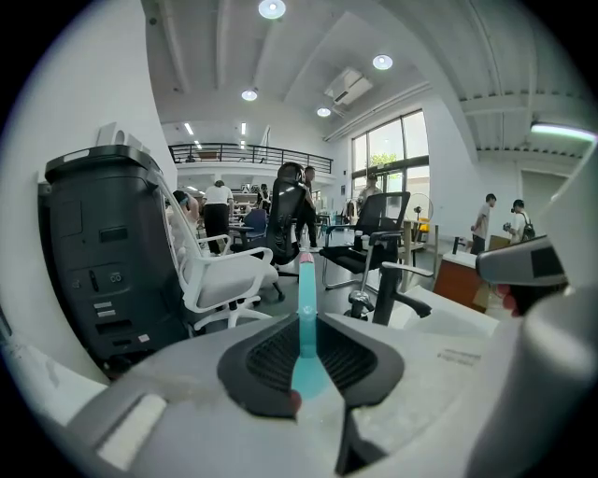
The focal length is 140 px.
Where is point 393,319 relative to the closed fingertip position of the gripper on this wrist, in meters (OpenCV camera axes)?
(0.251, 0.167, 0.217)

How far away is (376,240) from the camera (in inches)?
30.43

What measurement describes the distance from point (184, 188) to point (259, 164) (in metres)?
3.177

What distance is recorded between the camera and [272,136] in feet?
15.784

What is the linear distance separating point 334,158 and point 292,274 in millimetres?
6006

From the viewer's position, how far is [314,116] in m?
4.740

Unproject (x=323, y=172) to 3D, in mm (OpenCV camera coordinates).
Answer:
(944, -3021, 5678)

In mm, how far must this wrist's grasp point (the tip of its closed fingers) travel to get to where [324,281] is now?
1233

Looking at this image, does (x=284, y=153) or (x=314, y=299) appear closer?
(x=314, y=299)

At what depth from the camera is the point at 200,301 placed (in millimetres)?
462

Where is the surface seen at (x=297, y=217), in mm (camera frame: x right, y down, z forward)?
(-39, -230, 1282)

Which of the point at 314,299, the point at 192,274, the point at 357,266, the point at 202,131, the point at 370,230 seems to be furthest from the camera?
the point at 202,131

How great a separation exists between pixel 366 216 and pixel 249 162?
4.979 metres

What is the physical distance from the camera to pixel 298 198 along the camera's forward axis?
1177 mm

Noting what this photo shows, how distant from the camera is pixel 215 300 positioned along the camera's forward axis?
20.08 inches

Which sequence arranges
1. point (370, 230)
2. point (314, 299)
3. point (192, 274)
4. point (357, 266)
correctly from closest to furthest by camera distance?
1. point (314, 299)
2. point (192, 274)
3. point (357, 266)
4. point (370, 230)

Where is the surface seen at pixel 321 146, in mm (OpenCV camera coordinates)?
(869, -4180, 5402)

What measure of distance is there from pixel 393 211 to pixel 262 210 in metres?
1.859

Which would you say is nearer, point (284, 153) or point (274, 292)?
point (274, 292)

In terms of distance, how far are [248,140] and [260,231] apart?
192.90 inches

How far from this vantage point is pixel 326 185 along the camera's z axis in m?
5.948

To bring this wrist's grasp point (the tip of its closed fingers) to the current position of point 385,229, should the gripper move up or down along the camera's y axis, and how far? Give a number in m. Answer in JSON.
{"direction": "up", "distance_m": 0.152}

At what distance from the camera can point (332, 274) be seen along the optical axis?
1.673m

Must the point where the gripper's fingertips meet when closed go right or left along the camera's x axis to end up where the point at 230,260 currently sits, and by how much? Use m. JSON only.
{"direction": "left", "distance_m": 0.314}

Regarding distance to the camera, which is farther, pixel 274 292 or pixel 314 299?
pixel 274 292

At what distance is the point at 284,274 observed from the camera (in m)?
1.429

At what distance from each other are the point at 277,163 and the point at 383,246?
5408 millimetres
